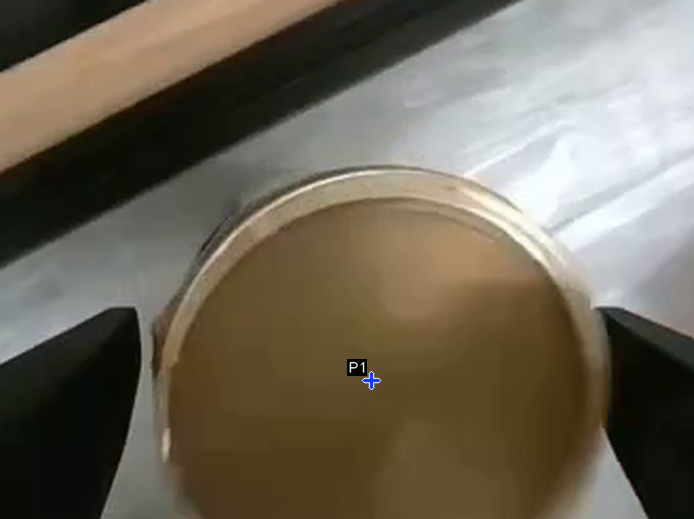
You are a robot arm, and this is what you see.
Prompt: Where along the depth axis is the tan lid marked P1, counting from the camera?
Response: 9 cm

